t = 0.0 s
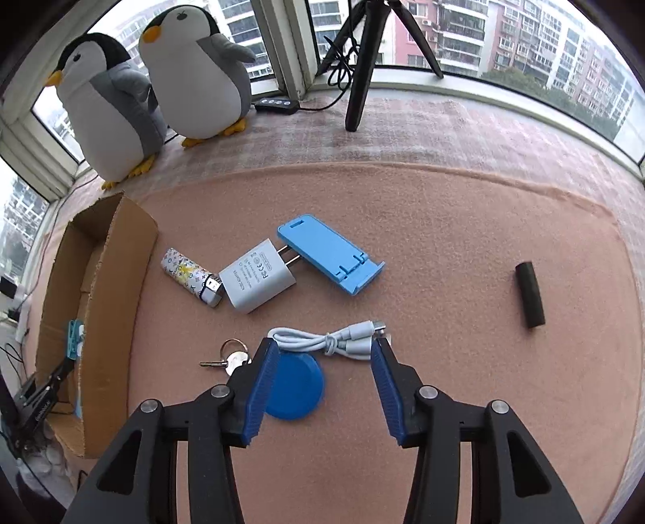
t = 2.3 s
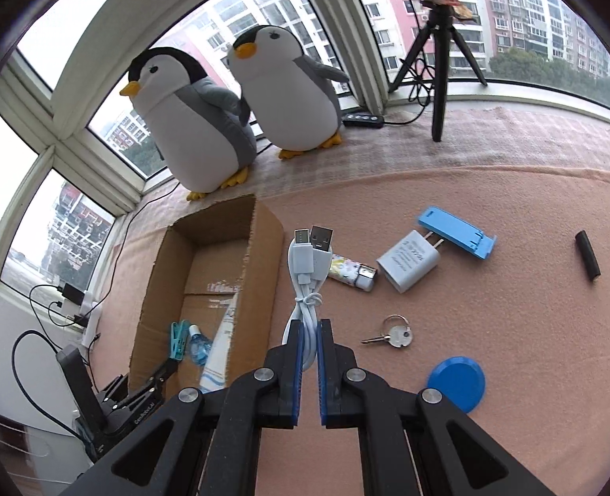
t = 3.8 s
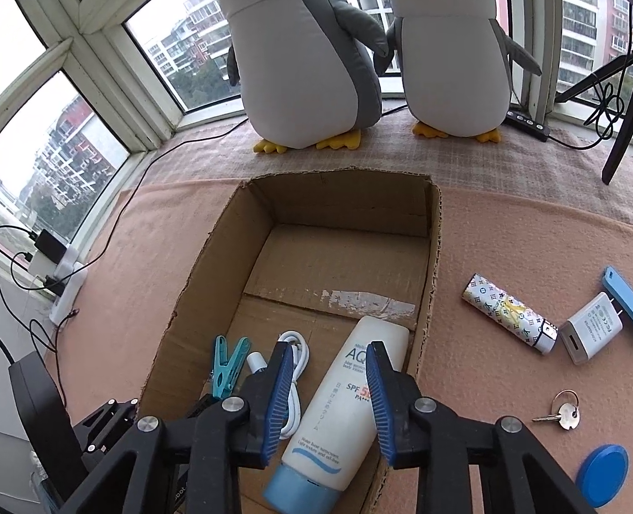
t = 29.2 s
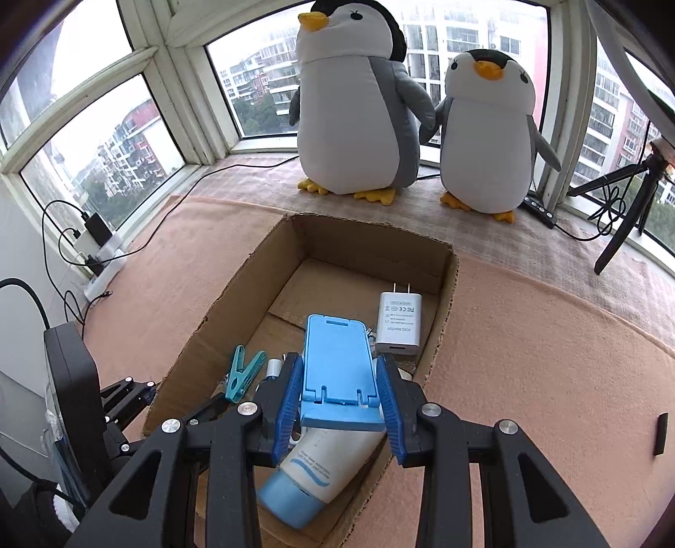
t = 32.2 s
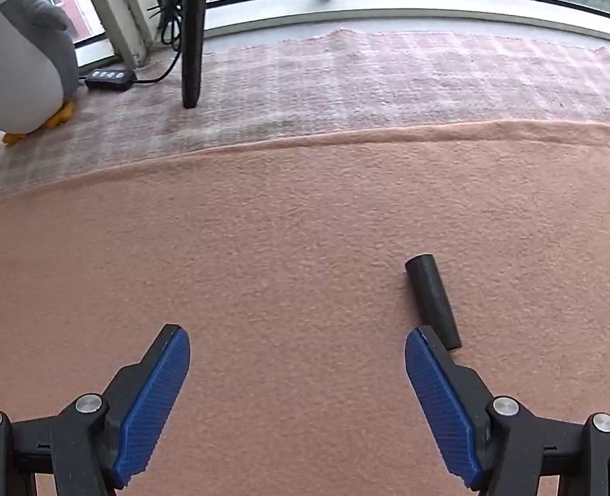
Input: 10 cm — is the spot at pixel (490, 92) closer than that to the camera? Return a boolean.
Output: False
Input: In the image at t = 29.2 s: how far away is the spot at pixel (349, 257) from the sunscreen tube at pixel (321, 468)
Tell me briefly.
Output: I get 19.1 cm.
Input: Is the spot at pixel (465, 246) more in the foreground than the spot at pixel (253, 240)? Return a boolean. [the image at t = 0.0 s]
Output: True
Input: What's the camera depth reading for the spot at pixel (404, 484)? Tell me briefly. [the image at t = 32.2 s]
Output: Its depth is about 14.7 cm.
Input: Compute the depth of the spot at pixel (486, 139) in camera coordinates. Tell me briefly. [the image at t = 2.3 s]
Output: The camera is 24.4 cm from the spot at pixel (486, 139).
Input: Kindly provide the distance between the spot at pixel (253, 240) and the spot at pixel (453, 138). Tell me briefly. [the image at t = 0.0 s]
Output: roughly 24.7 cm
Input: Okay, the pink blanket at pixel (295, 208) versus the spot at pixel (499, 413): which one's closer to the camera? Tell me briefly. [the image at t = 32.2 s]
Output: The closer one is the spot at pixel (499, 413).
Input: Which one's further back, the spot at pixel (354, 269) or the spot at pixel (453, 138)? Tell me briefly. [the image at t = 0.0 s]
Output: the spot at pixel (453, 138)
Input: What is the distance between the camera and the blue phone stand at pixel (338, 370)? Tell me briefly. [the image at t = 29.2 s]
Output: Estimated at 11.4 cm.
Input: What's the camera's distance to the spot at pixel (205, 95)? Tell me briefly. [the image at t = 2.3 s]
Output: Close to 30.0 cm.
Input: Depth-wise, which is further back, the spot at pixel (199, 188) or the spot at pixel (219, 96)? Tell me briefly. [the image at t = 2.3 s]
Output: The spot at pixel (199, 188).
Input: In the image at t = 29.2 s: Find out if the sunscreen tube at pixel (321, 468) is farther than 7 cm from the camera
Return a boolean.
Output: True
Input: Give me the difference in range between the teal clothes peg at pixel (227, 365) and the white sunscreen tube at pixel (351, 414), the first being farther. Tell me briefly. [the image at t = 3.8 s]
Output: Roughly 6.2 cm farther from the camera.
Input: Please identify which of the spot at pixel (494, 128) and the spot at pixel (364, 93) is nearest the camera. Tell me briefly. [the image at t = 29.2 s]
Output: The spot at pixel (494, 128) is nearer.
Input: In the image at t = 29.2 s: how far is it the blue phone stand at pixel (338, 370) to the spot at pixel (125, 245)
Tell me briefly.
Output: Approximately 57.4 cm.
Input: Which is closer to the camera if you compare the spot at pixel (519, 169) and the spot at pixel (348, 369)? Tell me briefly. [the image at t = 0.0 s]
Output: The spot at pixel (348, 369), I think.
